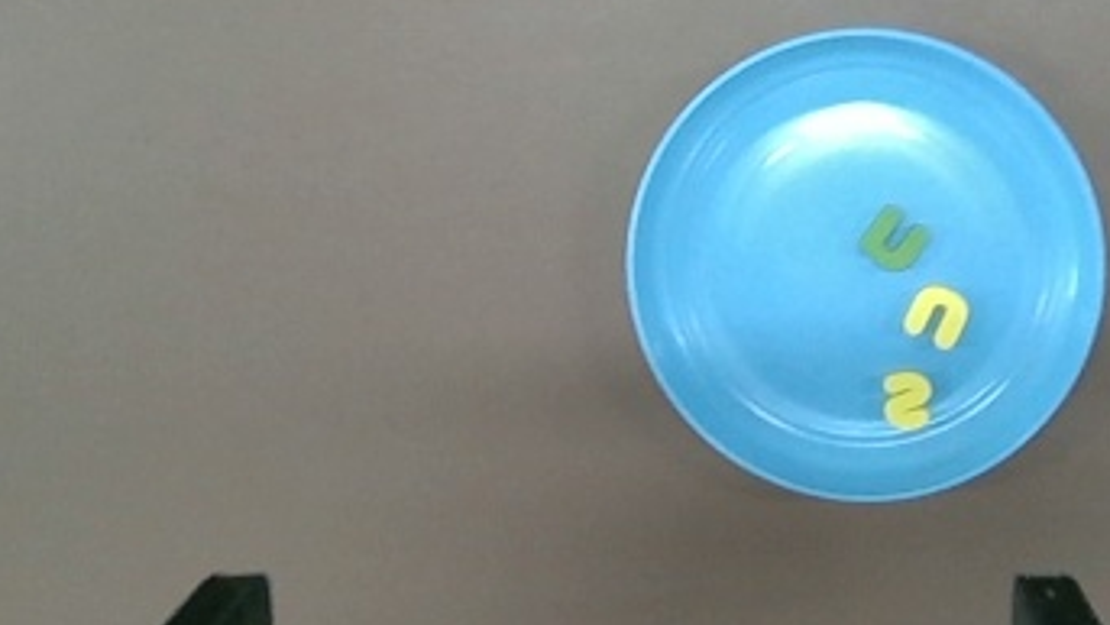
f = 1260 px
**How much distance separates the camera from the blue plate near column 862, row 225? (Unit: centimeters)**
Around 54.1 cm.

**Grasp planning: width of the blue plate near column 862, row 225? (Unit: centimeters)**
Probably around 19.7 cm.

